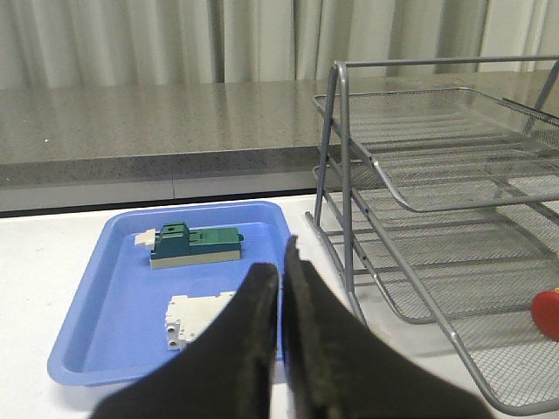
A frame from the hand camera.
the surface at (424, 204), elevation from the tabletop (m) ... 0.157
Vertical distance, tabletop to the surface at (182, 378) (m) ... 0.291
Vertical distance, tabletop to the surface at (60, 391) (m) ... 0.000
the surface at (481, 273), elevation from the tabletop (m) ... 0.015
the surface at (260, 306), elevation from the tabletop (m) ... 0.283
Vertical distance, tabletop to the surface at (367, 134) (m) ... 0.158
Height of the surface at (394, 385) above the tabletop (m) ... 0.292
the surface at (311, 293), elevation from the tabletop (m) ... 0.284
